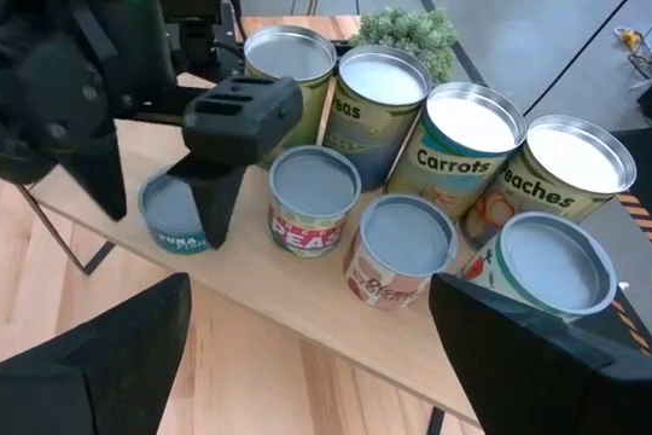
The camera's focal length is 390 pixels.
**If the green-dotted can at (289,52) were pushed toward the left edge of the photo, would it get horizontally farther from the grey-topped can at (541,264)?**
yes

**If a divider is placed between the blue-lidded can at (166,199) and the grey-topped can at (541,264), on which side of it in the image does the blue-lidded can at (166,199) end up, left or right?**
left

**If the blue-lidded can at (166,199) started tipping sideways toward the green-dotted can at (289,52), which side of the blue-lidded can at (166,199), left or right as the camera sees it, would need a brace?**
right

